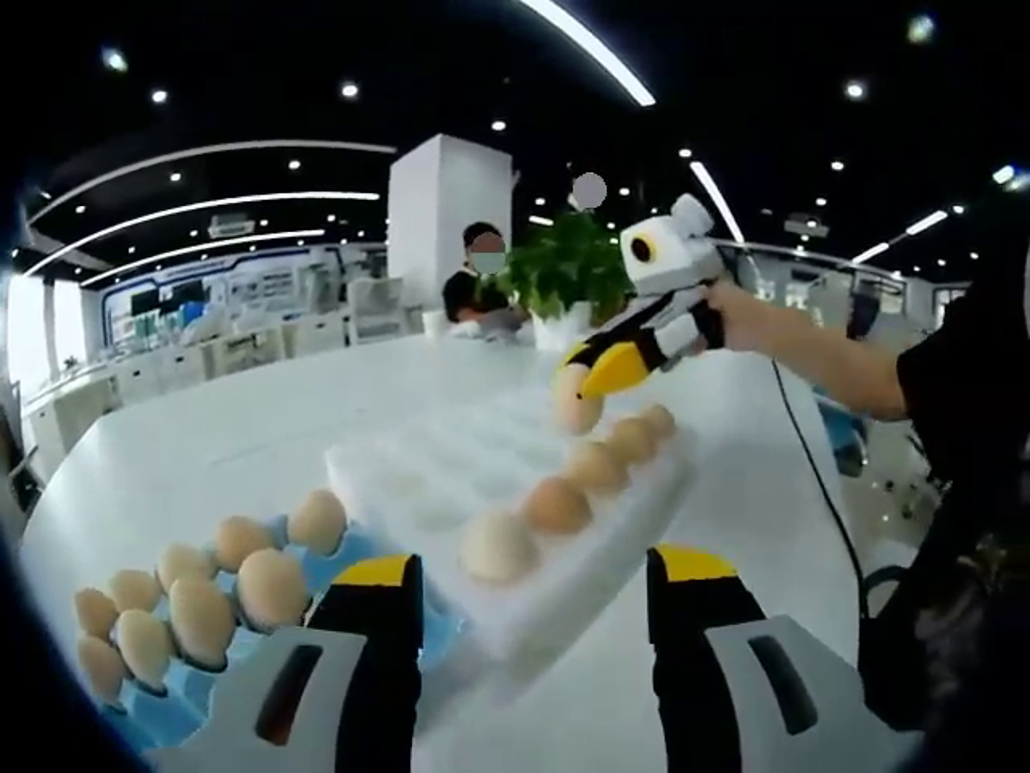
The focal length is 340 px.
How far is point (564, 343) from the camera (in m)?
0.820
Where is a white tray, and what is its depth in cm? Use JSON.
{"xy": [416, 482], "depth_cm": 23.6}
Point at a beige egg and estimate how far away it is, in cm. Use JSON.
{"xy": [576, 414], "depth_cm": 23.5}
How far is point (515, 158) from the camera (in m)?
3.549
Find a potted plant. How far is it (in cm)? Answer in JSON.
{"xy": [567, 277], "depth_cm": 67.8}
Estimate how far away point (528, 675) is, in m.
0.126
